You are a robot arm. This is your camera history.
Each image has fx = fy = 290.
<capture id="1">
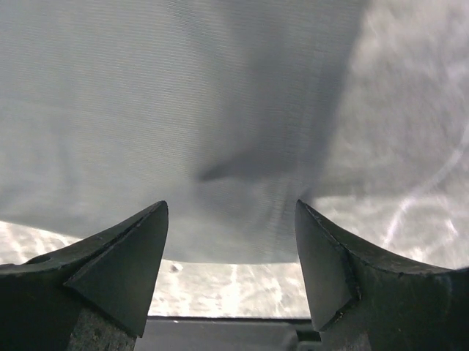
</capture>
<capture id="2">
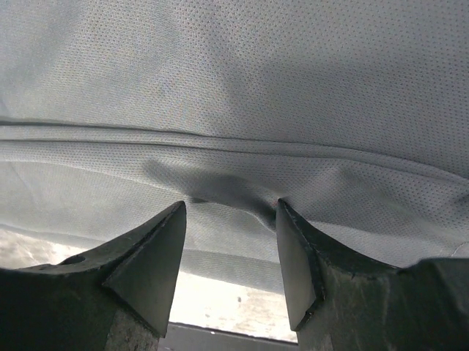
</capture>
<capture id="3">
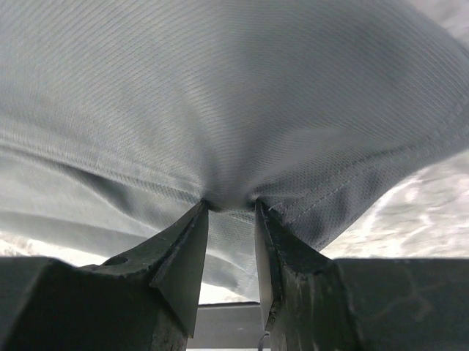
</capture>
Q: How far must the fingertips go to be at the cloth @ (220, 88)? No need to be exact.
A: 3 inches
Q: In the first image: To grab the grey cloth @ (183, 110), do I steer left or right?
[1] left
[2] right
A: [1] left
